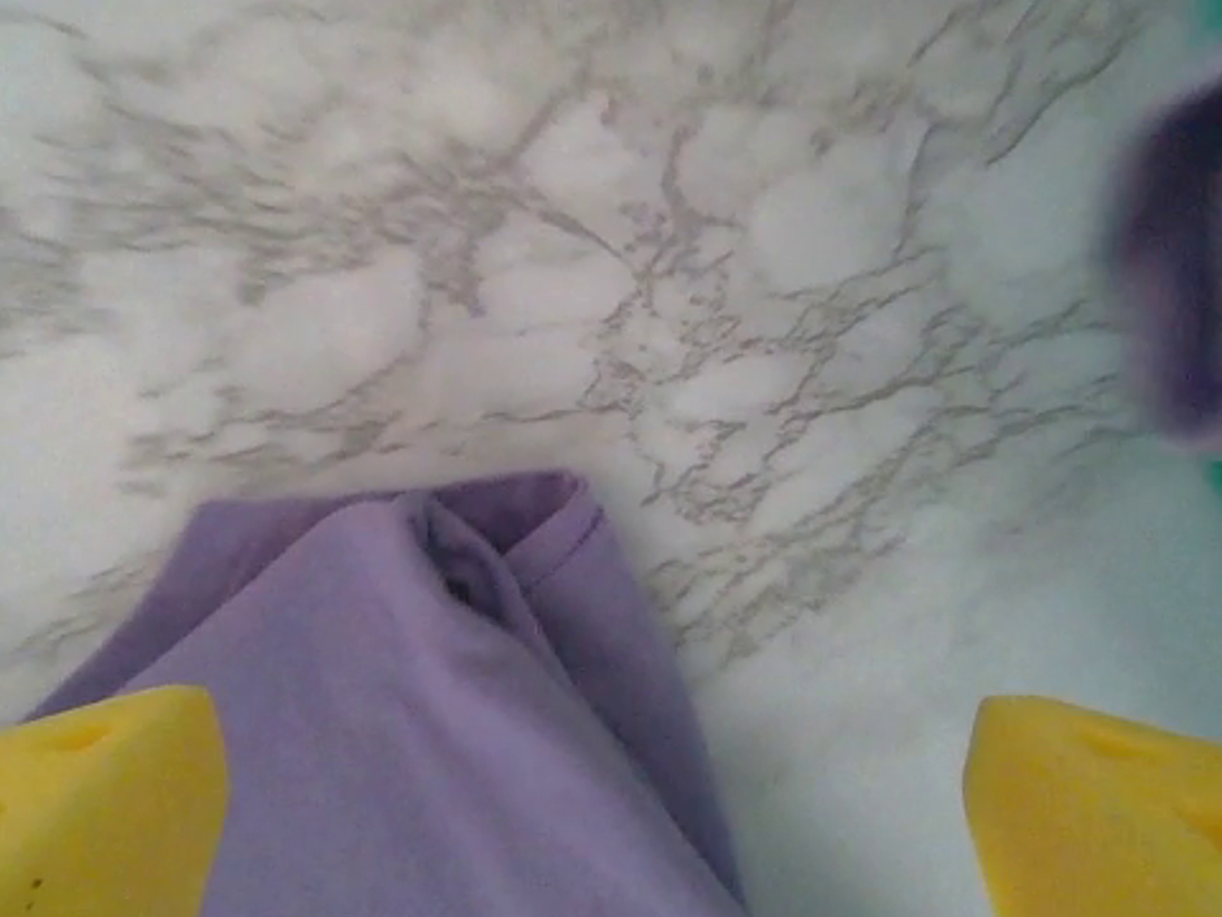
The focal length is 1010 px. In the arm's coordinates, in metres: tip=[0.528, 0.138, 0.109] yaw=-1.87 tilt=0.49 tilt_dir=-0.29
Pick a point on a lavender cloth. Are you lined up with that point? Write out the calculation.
Lavender cloth: pixel (469, 762)
Going straight down, the gripper lands at: (600, 582)
Gap right in the image ≈ -0.022 m
Gap up in the image ≈ -0.031 m
Image right, in the arm's axes = (cos(yaw), sin(yaw)) = (cos(-1.87), sin(-1.87)) = (-0.295, -0.956)
Image up, in the arm's axes = (-sin(yaw), cos(yaw)) = (0.956, -0.295)
Move = gap right × image right + gap up × image up = -0.022 × (-0.295, -0.956) + (-0.031) × (0.956, -0.295) = (-0.023, 0.030) m
New position = tip + move = (0.528, 0.138) + (-0.023, 0.030) = (0.505, 0.168) m
Distance to move = √((-0.023)² + 0.030²) = 0.038 m
Lined up (within 0.02 m)? 0.038 ≥ 0.02, so no
